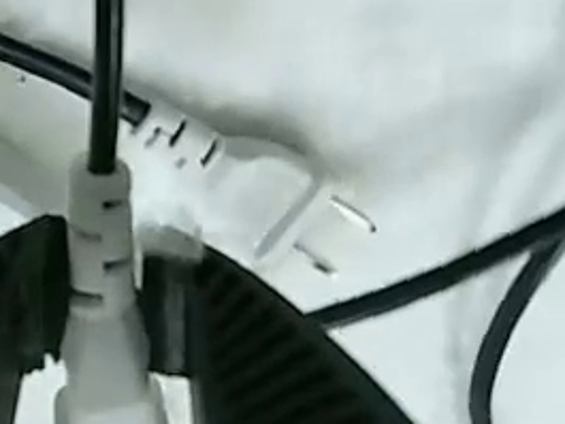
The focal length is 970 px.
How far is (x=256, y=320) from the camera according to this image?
0.380 ft

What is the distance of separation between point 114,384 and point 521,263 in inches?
5.57

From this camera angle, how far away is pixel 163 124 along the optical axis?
189mm

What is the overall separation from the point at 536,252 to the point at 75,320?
13.7 centimetres

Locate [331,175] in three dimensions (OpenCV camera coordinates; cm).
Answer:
(1.0, -0.8, 21.1)

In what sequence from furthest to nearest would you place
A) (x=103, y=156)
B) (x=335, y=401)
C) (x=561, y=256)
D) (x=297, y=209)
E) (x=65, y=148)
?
(x=561, y=256) > (x=297, y=209) > (x=65, y=148) > (x=103, y=156) > (x=335, y=401)

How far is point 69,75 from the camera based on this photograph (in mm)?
175

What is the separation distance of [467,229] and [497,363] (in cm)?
3.6

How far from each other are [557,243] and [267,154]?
73 millimetres

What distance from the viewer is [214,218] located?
8.12 inches

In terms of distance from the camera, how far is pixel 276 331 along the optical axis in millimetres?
114

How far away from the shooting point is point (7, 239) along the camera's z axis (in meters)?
0.125

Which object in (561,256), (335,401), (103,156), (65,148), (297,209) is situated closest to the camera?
(335,401)

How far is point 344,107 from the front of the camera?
20.2 centimetres

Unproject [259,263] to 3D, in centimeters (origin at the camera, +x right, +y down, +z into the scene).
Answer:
(-0.5, 1.1, 21.6)

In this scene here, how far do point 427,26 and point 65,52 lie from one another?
0.243 ft

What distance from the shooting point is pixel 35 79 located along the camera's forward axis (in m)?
0.176

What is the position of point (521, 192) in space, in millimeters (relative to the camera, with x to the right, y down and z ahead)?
(53, -5, 231)

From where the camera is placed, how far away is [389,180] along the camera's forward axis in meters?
0.217

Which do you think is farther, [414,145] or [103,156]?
[414,145]

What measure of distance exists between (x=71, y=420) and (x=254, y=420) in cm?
3.5

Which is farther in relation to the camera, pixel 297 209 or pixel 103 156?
pixel 297 209

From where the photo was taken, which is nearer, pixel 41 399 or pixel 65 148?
pixel 65 148
